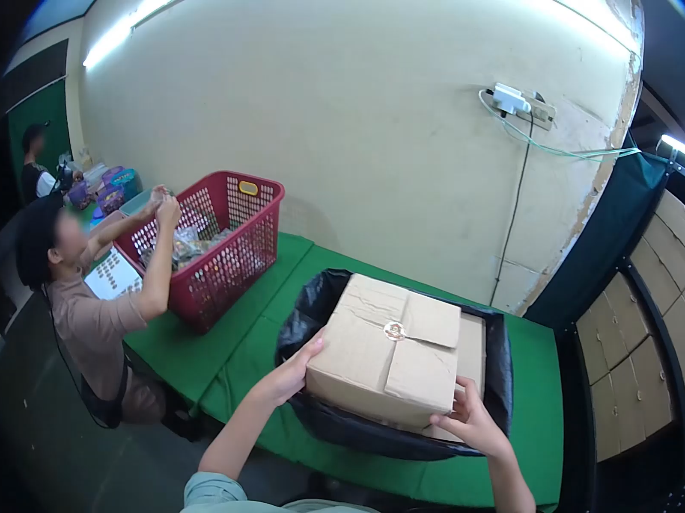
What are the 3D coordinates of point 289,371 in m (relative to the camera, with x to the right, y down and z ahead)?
(-0.070, 0.146, 0.308)

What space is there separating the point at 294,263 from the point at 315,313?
576 mm

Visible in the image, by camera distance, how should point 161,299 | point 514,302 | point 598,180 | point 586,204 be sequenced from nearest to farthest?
point 161,299, point 598,180, point 586,204, point 514,302

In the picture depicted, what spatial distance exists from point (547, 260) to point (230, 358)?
114.6 centimetres

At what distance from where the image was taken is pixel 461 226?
2.782 ft

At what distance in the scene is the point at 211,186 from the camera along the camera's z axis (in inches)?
39.55

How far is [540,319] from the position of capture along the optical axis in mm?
914

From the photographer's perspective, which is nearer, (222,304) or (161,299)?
(161,299)

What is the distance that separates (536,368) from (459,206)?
0.73m

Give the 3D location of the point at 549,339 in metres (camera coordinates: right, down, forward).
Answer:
(0.903, 0.369, 0.847)

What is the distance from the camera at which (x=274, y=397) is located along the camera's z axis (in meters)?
0.30

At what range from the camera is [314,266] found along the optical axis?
106.8 centimetres

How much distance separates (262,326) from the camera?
0.81 m

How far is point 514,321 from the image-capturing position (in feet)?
3.14

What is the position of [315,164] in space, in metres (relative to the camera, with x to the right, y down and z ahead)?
(-0.105, -0.345, 0.946)

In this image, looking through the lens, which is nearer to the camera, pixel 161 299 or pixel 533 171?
pixel 161 299

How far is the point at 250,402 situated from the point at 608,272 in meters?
1.17

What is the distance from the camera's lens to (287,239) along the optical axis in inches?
45.79

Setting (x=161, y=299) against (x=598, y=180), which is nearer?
(x=161, y=299)

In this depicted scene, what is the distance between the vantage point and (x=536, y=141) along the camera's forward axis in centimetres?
54.8

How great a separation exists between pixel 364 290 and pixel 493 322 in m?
0.34

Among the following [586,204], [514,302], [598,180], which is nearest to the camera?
[598,180]

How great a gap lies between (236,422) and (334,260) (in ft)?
2.80
